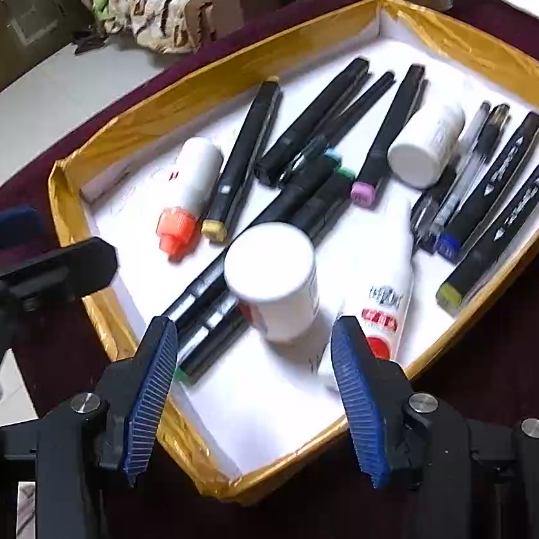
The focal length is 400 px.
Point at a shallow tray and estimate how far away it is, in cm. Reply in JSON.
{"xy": [488, 44], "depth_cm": 23.7}
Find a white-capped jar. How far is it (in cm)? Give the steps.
Location: (272, 287)
Edges: (228, 287), (317, 281)
Span in pixels = √((317 - 228)² + (287 - 281)²) = 89 px
Physical span ≈ 3.2 cm
Depth = focal length · physical span / span in pixels = 400 · 3.2 / 89 = 14.4 cm
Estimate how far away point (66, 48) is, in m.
2.452
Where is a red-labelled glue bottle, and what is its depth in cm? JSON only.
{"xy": [383, 299], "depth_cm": 15.2}
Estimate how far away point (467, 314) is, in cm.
13.0
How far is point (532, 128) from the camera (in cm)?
21.1
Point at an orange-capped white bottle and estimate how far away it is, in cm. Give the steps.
Location: (192, 177)
Edges: (171, 261), (205, 137)
Span in pixels = √((205 - 171)² + (261 - 137)²) = 129 px
Physical span ≈ 7.6 cm
Depth = focal length · physical span / span in pixels = 400 · 7.6 / 129 = 23.6 cm
